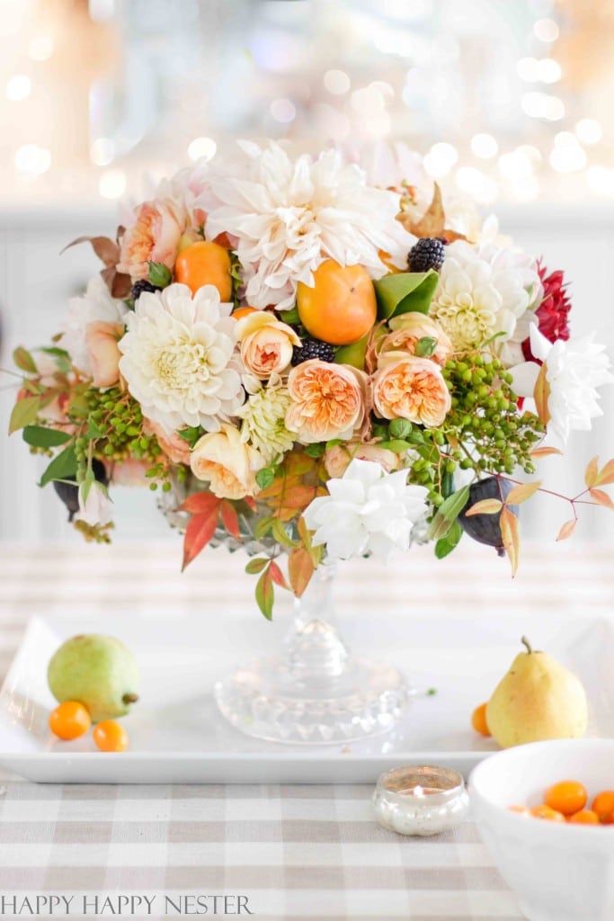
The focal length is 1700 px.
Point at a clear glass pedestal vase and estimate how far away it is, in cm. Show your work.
Pixel: (314, 684)
Endpoints: (215, 694), (398, 673)
Size in the image = √((398 - 215)² + (694 - 673)²) = 184 px
Real size ≈ 13.7 cm
Distance from the camera = focal length × real size / size in the image = 1700 × 13.7 / 184 = 126.6 cm
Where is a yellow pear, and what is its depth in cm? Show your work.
Pixel: (537, 701)
Endpoints: (486, 719), (582, 687)
Size in the image = √((582 - 486)² + (719 - 687)²) = 101 px
Real size ≈ 6.9 cm
Distance from the camera = focal length × real size / size in the image = 1700 × 6.9 / 101 = 116.1 cm
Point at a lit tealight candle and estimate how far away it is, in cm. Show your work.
Pixel: (421, 800)
Endpoints: (373, 801), (467, 799)
Size in the image = √((467 - 373)² + (801 - 799)²) = 94 px
Real size ≈ 5.9 cm
Distance from the camera = focal length × real size / size in the image = 1700 × 5.9 / 94 = 106.7 cm
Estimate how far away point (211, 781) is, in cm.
112.2
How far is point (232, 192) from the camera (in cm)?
111.8
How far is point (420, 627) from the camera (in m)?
1.409
